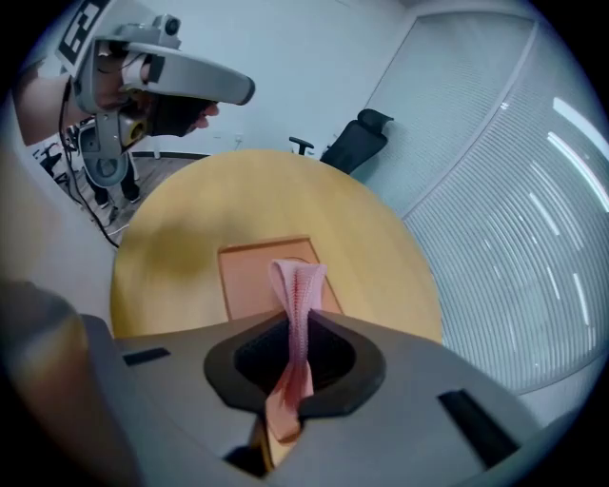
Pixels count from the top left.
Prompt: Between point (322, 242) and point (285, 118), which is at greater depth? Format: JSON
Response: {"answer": "point (285, 118)"}

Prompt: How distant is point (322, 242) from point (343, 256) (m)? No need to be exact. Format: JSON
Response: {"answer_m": 0.06}

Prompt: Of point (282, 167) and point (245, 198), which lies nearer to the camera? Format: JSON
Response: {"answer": "point (245, 198)"}

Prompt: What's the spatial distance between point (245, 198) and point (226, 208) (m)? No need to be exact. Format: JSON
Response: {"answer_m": 0.06}

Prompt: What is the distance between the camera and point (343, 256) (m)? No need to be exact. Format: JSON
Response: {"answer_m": 0.35}

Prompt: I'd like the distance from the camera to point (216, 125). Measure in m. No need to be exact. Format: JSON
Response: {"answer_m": 1.22}

